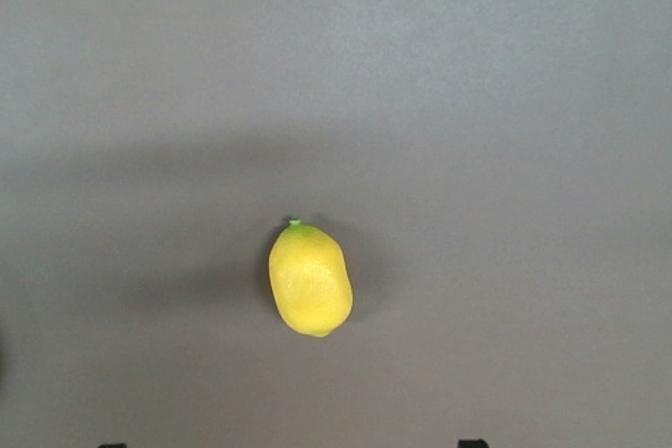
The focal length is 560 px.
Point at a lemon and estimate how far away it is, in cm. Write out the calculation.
Position in the image: (310, 285)
Edge pixels: (293, 219), (324, 336)
Size in the image = √((324 - 293)² + (336 - 219)²) = 121 px
True size ≈ 9.2 cm
Distance = focal length · true size / size in the image = 560 · 9.2 / 121 = 42.6 cm
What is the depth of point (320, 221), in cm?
45.0
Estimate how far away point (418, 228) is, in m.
0.452
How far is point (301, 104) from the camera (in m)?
0.425
